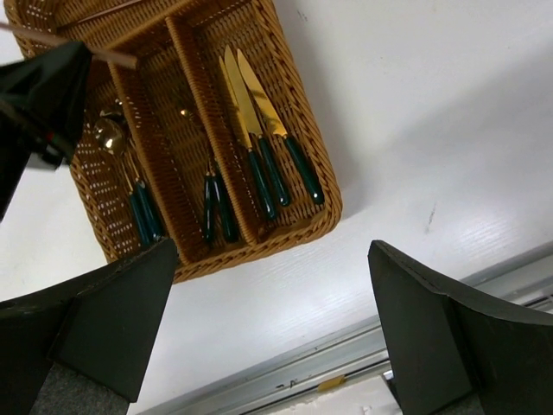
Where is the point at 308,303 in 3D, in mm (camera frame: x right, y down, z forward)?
(29, 121, 417)

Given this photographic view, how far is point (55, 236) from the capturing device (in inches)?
19.84

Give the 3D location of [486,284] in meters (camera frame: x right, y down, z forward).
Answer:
(0.223, 0.087, 0.371)

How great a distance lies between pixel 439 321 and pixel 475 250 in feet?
1.065

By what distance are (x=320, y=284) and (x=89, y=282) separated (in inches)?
13.33

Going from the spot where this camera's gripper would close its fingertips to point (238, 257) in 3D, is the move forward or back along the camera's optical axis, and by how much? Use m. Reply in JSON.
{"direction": "forward", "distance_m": 0.215}

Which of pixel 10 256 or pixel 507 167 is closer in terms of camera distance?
pixel 507 167

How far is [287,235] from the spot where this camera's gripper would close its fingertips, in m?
0.199

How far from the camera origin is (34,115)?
0.242m

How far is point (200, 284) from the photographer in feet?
1.485

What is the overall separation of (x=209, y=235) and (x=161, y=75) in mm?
204

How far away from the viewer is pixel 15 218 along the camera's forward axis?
20.45 inches

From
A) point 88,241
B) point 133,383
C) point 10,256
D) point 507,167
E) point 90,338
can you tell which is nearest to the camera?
point 90,338

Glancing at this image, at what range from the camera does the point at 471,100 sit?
1.110 feet

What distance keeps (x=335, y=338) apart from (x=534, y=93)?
338mm

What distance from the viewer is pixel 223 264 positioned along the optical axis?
370mm

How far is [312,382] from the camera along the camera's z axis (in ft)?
1.441

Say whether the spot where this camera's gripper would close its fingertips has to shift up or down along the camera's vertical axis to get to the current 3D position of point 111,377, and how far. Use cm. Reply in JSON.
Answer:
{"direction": "down", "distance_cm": 3.1}

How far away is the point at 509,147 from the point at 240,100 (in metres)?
0.287

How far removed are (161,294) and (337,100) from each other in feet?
0.987

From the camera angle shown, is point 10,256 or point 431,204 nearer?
point 431,204

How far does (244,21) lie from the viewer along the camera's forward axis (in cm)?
37.7

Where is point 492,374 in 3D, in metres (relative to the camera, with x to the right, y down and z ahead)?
(0.038, 0.031, 0.061)

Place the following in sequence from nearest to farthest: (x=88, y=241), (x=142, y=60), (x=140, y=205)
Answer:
(x=142, y=60) < (x=140, y=205) < (x=88, y=241)

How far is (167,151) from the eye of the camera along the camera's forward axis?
0.417 meters

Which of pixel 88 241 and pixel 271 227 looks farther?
pixel 88 241

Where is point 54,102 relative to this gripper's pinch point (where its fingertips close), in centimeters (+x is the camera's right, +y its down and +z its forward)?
(-17.1, -9.8, 10.9)
